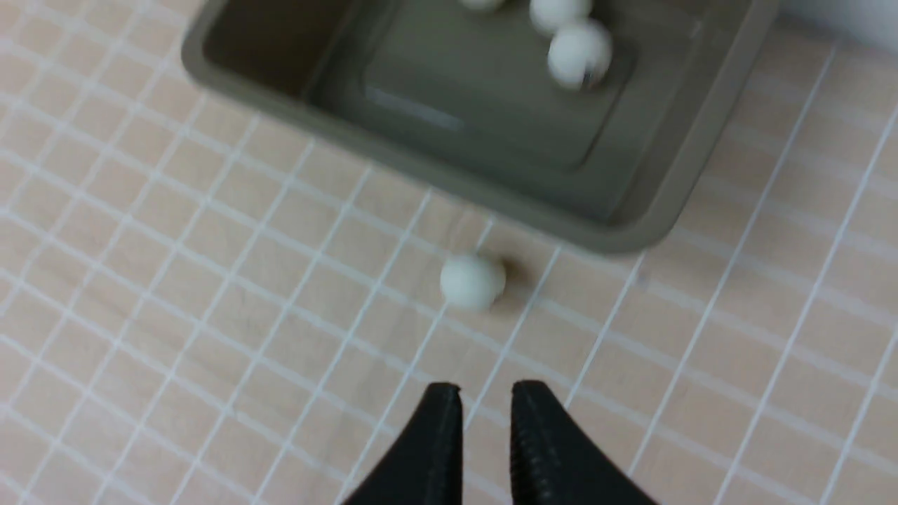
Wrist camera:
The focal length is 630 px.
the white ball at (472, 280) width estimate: 3.8 cm.
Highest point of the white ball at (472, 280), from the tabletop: 3.7 cm.
